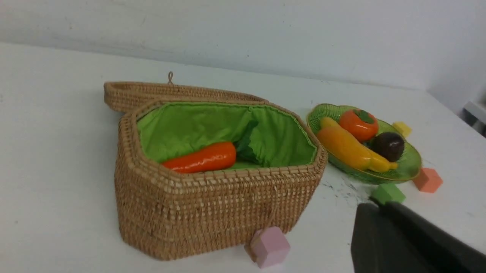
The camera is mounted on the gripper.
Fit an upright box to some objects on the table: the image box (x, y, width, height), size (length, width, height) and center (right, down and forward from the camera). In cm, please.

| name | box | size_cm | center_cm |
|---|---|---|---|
| pink block | [252, 226, 38, 42] | [3.8, 3.8, 3.7] | [3.4, 15.2, 45.4] |

